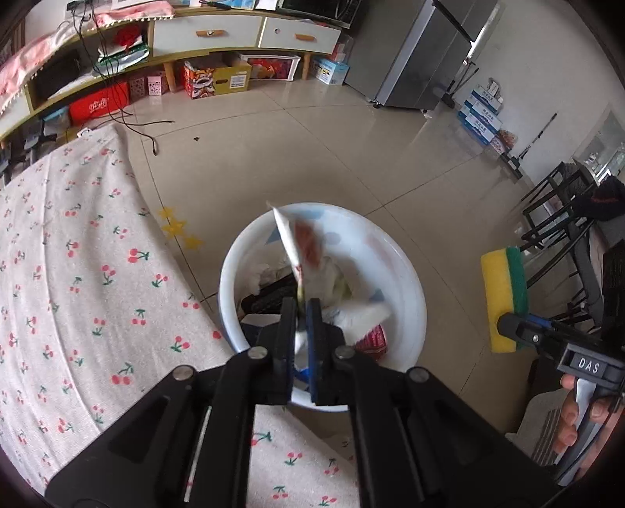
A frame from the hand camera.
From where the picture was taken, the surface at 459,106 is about 2.24 m away.
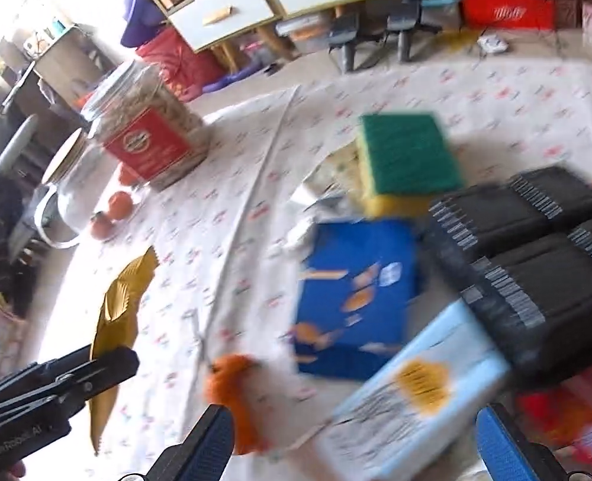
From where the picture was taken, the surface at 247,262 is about 0.29 m away.
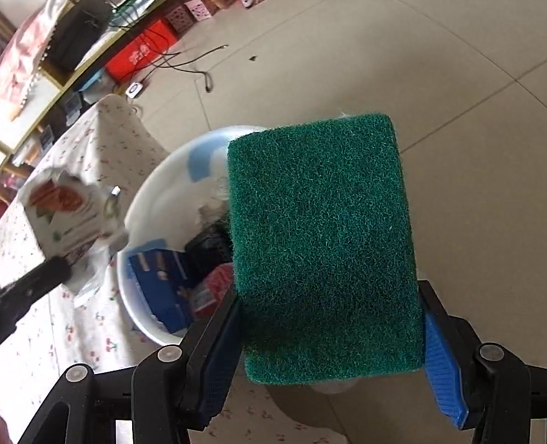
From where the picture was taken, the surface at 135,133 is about 0.50 m away.
